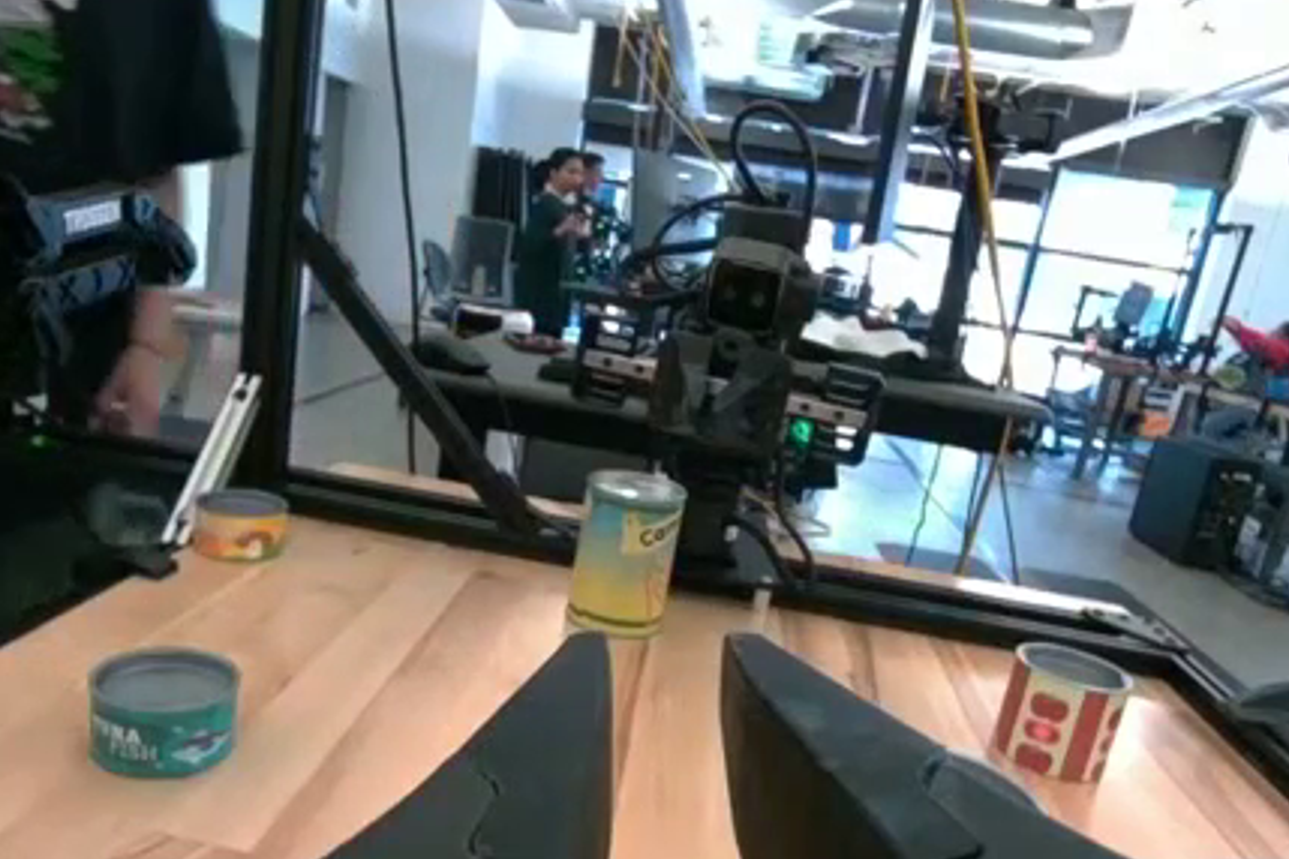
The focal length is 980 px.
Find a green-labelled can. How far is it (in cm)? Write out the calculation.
Pixel: (160, 689)
Edge pixels: (165, 650), (165, 776)
Span in the image = 776 − 650 = 126 px
Real span ≈ 5.8 cm
Distance = focal length × real span / span in the image = 980 × 5.8 / 126 = 45.1 cm
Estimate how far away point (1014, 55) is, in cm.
475.6
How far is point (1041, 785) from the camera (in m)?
0.538
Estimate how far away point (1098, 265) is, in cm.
493.0
